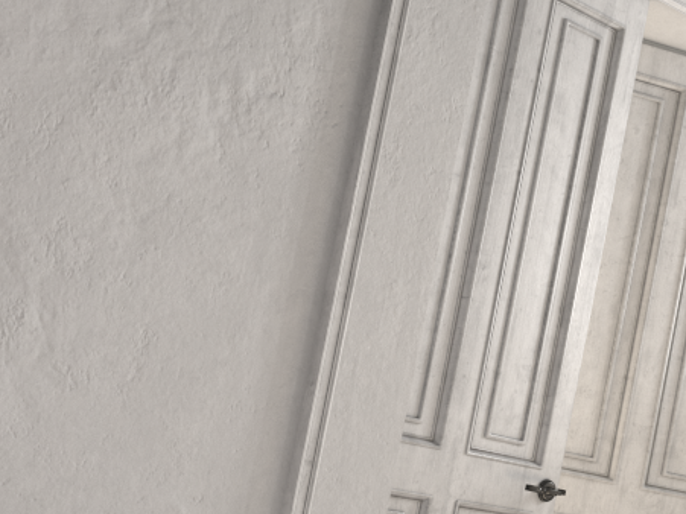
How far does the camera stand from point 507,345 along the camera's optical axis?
4623 millimetres

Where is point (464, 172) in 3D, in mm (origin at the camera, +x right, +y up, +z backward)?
(403, 276, -4489)

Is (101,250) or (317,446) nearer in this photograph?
(101,250)

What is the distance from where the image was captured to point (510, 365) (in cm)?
464

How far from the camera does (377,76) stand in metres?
4.15

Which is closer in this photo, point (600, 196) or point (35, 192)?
point (35, 192)

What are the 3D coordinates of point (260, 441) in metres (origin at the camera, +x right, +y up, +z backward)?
(-0.24, -0.55, -3.97)

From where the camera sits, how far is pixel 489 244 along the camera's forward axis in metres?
4.53

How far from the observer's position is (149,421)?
3746 mm

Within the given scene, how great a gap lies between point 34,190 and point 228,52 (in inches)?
28.2

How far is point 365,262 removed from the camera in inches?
165

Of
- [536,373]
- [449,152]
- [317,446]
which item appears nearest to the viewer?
[317,446]

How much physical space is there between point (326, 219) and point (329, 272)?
0.53 feet

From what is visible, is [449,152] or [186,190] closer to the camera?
[186,190]

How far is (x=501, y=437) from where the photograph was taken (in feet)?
15.1

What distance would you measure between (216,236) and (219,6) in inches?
25.2

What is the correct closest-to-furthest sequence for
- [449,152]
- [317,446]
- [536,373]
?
[317,446], [449,152], [536,373]

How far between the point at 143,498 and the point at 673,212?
2.66 metres

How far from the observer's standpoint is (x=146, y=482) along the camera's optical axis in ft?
12.3

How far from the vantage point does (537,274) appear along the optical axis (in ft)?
15.4

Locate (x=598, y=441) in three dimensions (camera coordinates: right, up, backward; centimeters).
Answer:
(101, -73, -527)

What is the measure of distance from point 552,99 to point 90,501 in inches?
84.6

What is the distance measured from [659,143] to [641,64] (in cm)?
32
